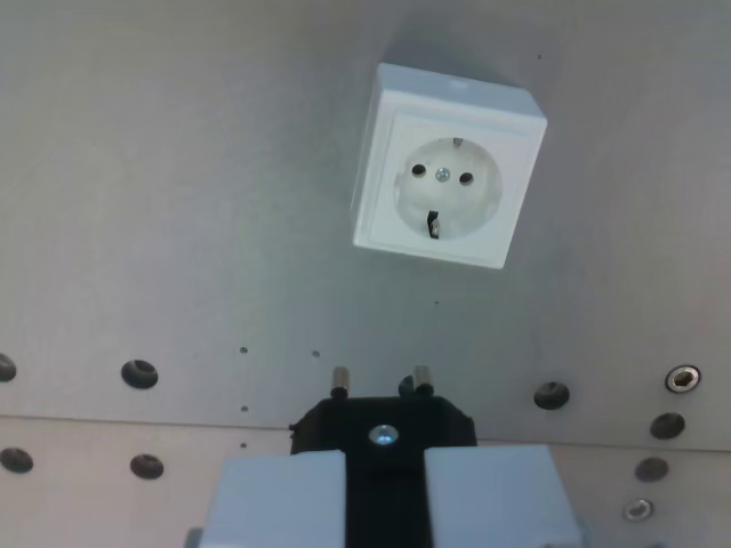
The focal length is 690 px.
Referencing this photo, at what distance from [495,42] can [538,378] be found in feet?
0.546

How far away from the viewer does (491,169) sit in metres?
0.256

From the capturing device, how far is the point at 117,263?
0.324 meters

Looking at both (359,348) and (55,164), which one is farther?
(359,348)

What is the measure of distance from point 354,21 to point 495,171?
84mm

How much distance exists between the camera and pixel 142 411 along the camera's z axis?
0.364 meters

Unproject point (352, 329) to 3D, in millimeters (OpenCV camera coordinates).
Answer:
(-7, 20, 340)

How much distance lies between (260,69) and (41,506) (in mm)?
278

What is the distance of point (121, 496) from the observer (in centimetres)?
39.1

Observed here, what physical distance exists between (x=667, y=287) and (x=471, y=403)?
0.111 meters

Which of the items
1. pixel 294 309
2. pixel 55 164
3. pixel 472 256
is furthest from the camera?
pixel 294 309

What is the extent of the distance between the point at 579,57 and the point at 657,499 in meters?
0.251

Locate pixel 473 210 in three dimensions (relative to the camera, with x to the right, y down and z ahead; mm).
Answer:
(41, -30, 269)

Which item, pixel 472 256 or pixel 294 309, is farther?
pixel 294 309

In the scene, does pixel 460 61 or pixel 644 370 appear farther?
pixel 644 370

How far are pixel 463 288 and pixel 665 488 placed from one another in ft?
0.571

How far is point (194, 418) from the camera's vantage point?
0.366 meters

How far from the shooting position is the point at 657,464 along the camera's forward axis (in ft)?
1.250

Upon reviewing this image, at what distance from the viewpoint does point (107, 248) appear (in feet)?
1.053

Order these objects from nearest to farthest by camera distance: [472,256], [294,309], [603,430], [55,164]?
1. [472,256]
2. [55,164]
3. [294,309]
4. [603,430]

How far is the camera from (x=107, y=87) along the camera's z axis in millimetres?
288

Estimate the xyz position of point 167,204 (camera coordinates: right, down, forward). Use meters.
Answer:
(-0.089, -0.037, 0.311)

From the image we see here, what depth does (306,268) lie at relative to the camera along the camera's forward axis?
325 mm
